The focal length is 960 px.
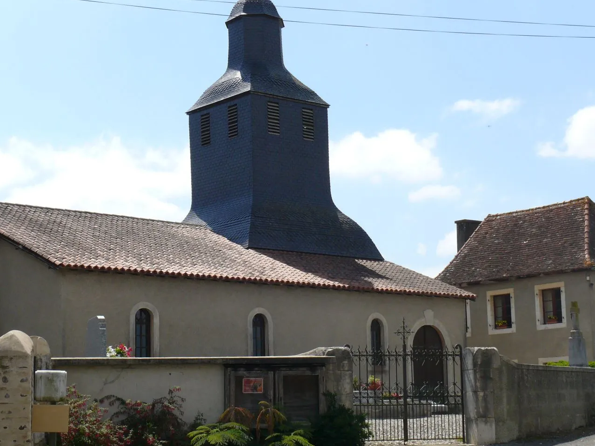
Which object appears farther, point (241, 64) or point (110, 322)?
point (241, 64)

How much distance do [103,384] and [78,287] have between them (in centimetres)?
707

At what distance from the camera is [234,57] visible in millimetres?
36262

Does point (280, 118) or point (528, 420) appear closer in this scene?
point (528, 420)

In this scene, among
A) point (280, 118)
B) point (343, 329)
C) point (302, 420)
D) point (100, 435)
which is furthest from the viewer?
point (280, 118)

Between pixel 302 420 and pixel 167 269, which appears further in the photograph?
pixel 167 269

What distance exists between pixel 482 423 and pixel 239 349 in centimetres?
932

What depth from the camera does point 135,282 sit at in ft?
81.0

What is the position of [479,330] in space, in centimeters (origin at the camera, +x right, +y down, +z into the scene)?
(718, 426, 3820)

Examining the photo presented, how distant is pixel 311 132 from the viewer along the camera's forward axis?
36.2m

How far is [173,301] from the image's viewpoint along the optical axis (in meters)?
25.4

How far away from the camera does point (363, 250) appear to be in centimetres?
3523

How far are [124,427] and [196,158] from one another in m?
20.5

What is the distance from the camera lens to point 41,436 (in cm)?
1318

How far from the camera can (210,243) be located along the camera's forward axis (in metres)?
30.2

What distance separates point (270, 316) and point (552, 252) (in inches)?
549

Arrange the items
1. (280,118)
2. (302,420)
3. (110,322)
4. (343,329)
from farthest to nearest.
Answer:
1. (280,118)
2. (343,329)
3. (110,322)
4. (302,420)

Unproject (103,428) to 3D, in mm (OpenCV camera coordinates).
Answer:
(-3107, 3301, 15392)

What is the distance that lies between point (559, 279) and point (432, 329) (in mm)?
6114

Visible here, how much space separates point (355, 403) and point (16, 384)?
1174 centimetres

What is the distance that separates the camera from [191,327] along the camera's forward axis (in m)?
25.6

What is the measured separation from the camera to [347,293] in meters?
29.7

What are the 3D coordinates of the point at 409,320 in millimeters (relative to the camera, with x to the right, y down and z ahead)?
(3641, 3187, 31485)
